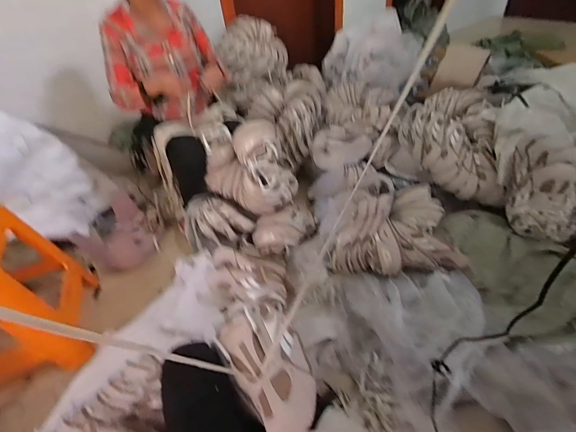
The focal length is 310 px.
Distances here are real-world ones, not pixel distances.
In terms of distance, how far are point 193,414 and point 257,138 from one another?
787 mm

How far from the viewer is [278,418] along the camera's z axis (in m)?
0.447

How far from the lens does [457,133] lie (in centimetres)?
121.0

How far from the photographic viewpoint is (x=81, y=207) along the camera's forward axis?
1.379 m

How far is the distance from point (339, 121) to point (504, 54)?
1240mm

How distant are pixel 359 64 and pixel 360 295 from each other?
163.6cm

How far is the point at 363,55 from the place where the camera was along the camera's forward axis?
1.991 metres

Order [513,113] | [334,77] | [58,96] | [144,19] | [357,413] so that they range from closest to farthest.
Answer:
1. [357,413]
2. [144,19]
3. [513,113]
4. [58,96]
5. [334,77]

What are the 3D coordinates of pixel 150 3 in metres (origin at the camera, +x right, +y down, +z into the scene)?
(-0.458, -0.707, 1.020)

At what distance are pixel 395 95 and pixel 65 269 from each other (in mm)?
1653

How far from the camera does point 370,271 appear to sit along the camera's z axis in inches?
38.04

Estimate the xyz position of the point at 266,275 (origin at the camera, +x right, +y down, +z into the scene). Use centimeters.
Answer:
(-6.5, 18.3, 94.5)

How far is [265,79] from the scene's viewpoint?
5.168 feet

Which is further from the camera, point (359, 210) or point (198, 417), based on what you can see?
point (359, 210)

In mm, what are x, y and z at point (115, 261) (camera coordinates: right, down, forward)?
(-668, 175, 1186)

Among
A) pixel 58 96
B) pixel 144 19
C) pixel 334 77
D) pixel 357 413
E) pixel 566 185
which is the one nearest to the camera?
pixel 357 413

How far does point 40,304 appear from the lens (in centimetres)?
83.3

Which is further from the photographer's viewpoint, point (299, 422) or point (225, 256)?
point (225, 256)

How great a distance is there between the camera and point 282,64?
1.649 m

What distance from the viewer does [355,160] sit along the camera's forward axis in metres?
1.279

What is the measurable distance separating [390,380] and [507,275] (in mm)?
528

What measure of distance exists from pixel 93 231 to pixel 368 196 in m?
1.198

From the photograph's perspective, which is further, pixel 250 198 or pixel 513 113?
pixel 513 113
